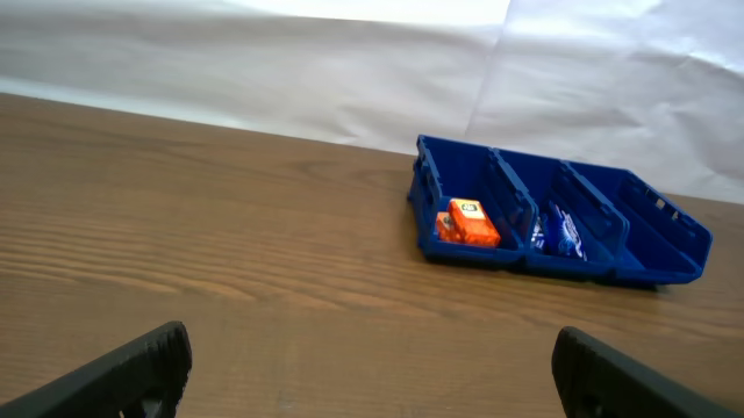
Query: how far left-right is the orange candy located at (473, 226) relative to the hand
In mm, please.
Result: Right 94 millimeters
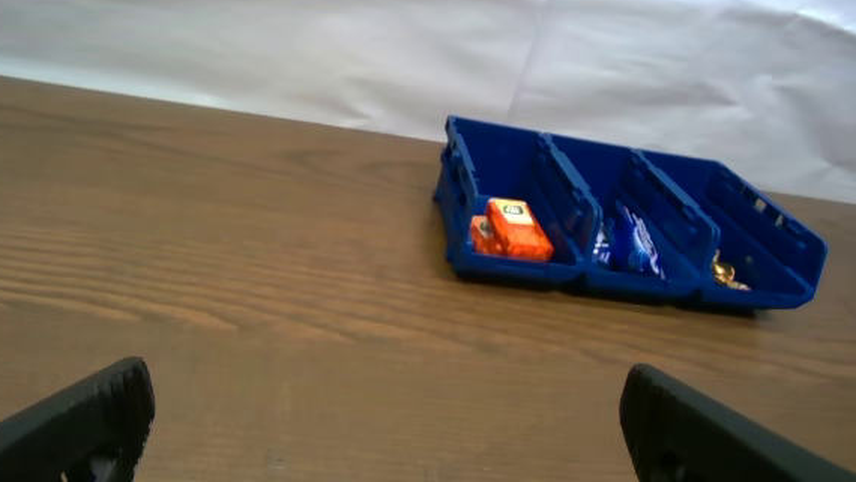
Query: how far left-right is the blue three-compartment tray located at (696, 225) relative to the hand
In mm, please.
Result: Right 237 millimeters
